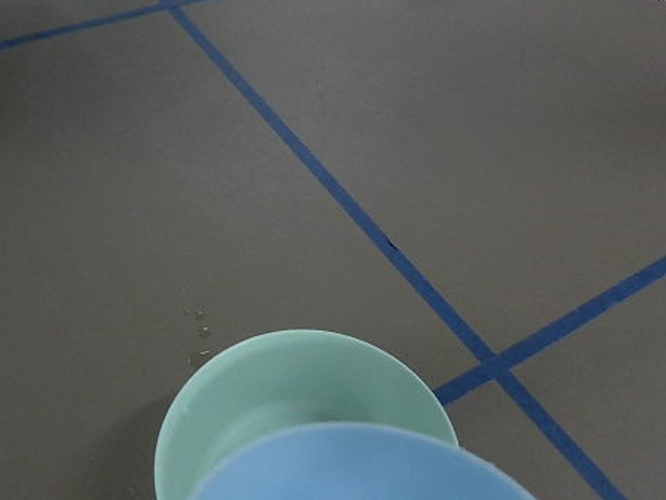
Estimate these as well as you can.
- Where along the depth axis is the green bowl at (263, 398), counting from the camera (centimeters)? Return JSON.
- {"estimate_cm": 30.6}
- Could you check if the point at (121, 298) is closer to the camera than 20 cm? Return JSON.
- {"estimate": false}
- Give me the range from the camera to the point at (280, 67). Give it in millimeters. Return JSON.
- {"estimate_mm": 511}
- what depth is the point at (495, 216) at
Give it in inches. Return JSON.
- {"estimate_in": 16.8}
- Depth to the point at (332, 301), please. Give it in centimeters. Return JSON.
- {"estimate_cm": 36.9}
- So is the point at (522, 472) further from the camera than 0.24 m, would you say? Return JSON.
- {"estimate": true}
